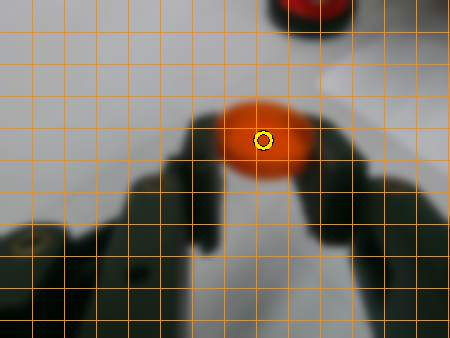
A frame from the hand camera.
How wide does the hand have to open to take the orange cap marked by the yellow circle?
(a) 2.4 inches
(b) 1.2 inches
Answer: (b)
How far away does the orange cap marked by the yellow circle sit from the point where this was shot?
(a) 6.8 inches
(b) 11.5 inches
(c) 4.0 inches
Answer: (c)
